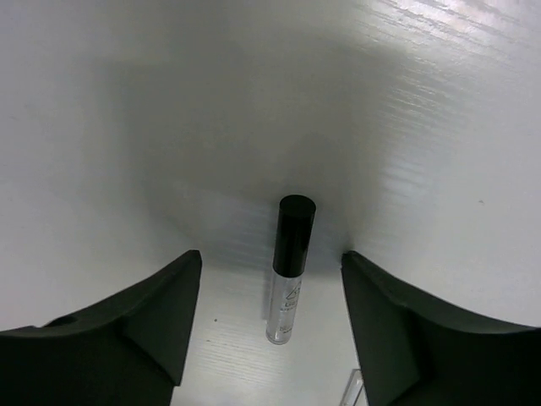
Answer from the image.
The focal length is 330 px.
Which one is more distant from the lens: the surface at (354, 26) or the surface at (447, 226)?
The surface at (447, 226) is further.
Measure the surface at (492, 101) to the surface at (265, 245), straight line. [centimetres]
About 9.8 cm.
Say how far the surface at (25, 76) is from the surface at (354, 26). [centimetres]
Roughly 10.4 cm in a straight line.
Which is more close to camera, the surface at (180, 30) or the surface at (265, 245)?
Looks like the surface at (180, 30).
please estimate depth for the surface at (492, 101)
[centimetres]
It's 10.0 cm away.
